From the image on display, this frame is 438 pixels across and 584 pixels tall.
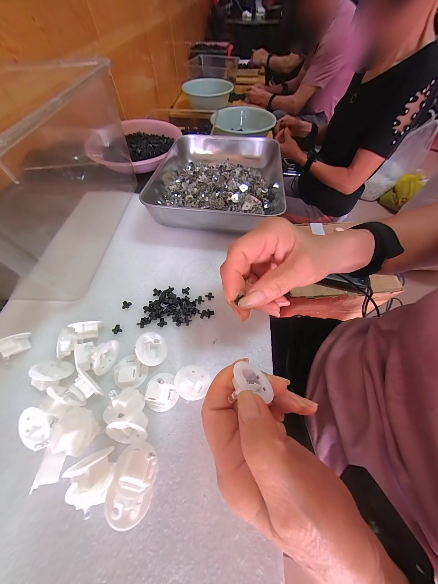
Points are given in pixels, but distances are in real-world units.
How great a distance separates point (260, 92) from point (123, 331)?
5.820 ft

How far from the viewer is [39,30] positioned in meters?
0.43

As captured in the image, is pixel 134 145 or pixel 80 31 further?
pixel 80 31

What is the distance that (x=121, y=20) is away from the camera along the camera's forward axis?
2.732 feet

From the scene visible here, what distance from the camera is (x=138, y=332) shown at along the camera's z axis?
0.709 ft

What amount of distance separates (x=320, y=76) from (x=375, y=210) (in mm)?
1036

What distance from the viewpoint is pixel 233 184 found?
1.029ft

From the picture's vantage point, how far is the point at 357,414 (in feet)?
0.78

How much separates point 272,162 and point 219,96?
1233mm

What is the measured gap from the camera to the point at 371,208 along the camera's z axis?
160.3 centimetres

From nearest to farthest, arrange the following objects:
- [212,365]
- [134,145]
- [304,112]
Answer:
[212,365] → [134,145] → [304,112]

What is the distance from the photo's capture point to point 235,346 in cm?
21.1

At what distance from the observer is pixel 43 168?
39.3 cm

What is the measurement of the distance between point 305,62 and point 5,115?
6.318ft

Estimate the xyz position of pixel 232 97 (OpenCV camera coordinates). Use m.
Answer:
(0.095, -1.327, 1.316)

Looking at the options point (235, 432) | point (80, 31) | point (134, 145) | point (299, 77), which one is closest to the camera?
point (235, 432)

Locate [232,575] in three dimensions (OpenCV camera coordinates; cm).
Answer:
(1.0, 19.4, 13.2)

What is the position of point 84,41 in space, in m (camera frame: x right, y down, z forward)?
(-0.385, -0.715, 0.551)

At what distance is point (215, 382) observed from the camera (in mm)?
145

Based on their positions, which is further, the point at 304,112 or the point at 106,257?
the point at 304,112

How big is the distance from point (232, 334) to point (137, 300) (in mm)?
122

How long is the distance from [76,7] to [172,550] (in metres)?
1.05

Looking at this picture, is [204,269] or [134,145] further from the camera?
[134,145]
